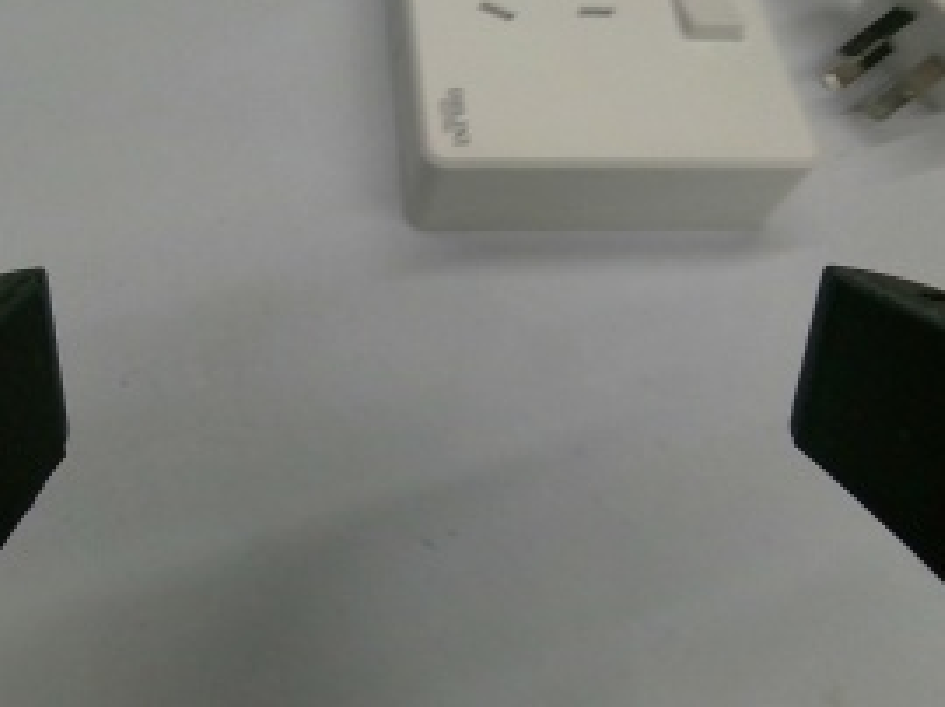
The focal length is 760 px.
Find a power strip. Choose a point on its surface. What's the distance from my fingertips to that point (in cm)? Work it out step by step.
Where the fingertips would meet: at (446, 301), depth ≈ 11.2 cm
Power strip: at (603, 106), depth ≈ 16.1 cm
Ahead = object depth - fingertip depth = 16.1 - 11.2 = 4.9 cm
Right of the fingertips ≈ 3.8 cm
Down from the fingertips ≈ -4.0 cm
Total distance = sqrt(ahead^2 + right^2 + down^2) = sqrt(4.9^2 + 3.8^2 + (-4.0)^2) = 7.4 cm
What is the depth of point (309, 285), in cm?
16.3
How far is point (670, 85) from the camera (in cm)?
16.4
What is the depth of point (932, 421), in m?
0.077
